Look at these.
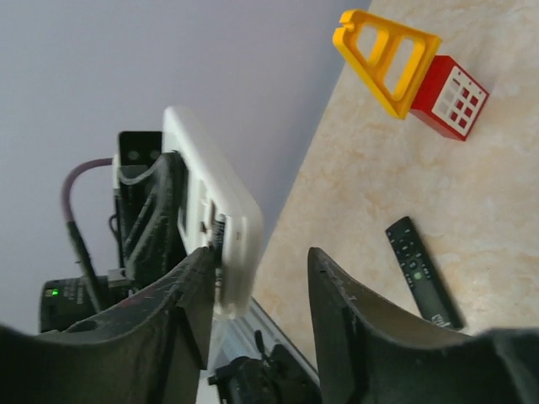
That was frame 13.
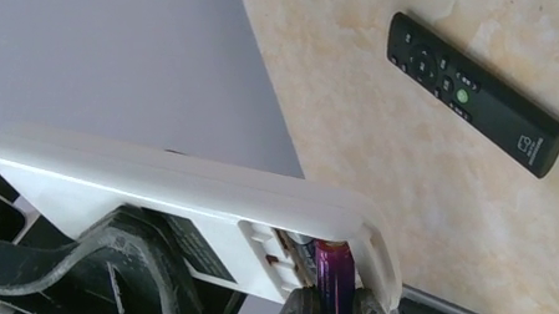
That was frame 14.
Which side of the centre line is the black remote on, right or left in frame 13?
right

